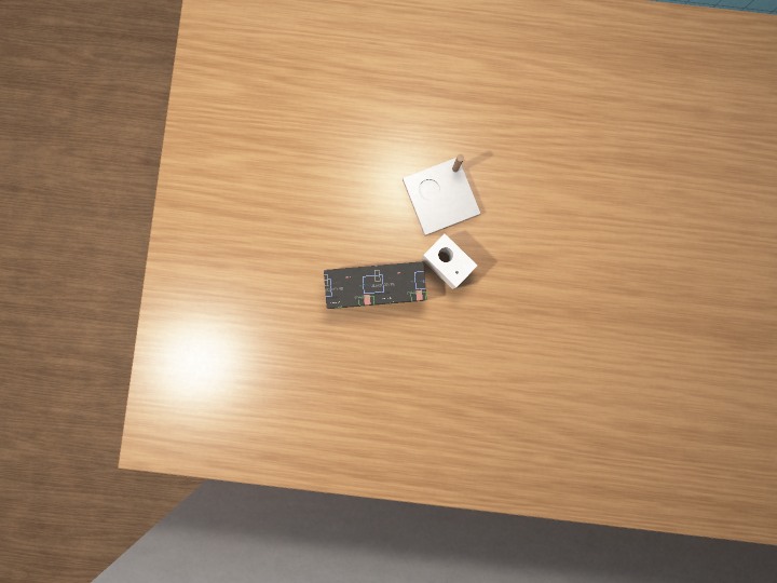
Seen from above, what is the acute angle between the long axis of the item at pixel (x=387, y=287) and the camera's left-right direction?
5°
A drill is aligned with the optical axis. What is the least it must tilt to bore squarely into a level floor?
3°
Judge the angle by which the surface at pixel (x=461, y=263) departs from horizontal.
0°
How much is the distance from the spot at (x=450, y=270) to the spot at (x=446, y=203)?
4.7 inches
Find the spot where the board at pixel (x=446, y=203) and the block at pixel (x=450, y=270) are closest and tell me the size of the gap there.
0.5 inches
